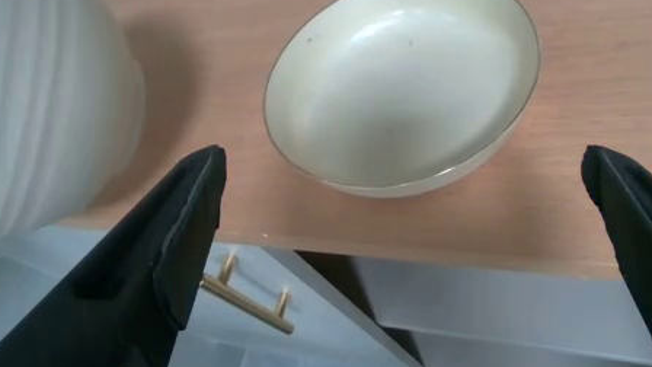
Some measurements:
I'd like to know which is nearer the camera: point 368,85 or point 593,93. -> point 593,93
I'd like to know which is nearer the camera: the small bowl near 403,76 or point 622,340. -> the small bowl near 403,76
I'd like to know which is nearer the camera: point 582,344 or point 456,306. -> point 582,344
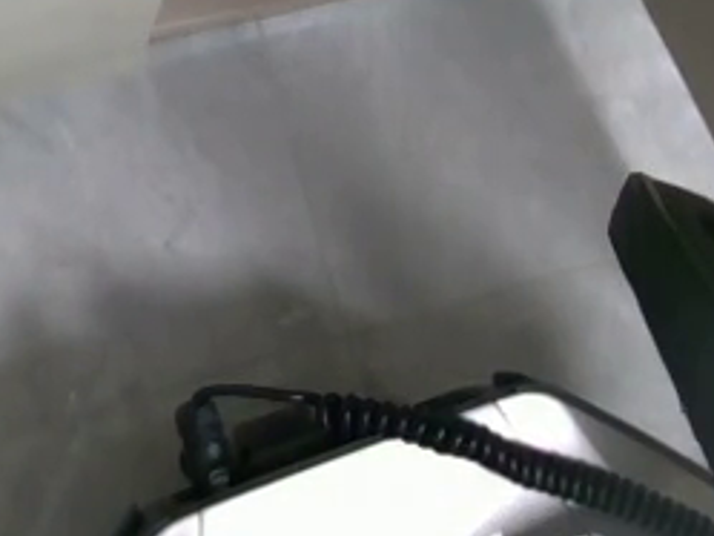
I'd like to know which is nearer the camera: point 12,517 or point 551,353. -> point 12,517
I'd like to know which is nearer the camera: point 560,161 or the floor near 116,365. -> the floor near 116,365
